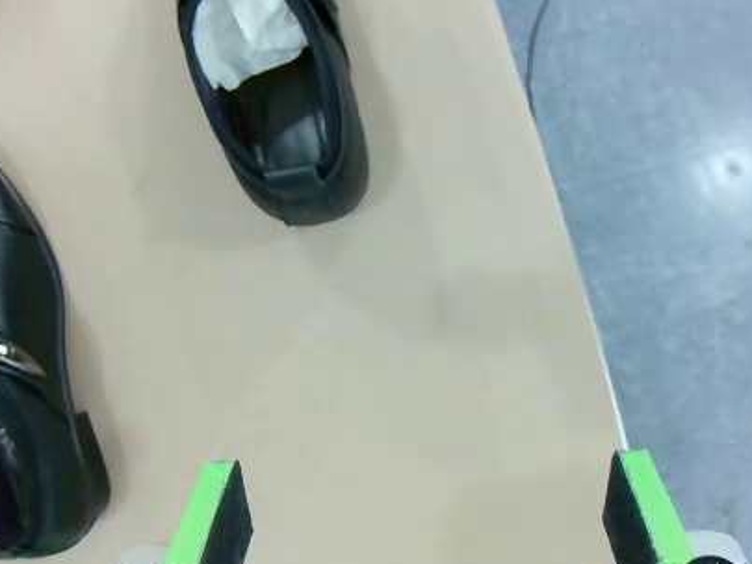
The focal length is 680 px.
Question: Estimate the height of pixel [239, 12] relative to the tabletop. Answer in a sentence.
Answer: Its height is 6.9 cm.

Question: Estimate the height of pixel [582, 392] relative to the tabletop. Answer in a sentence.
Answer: Its height is 0.0 cm.

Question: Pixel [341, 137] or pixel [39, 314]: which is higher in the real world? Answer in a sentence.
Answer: It's pixel [341, 137].

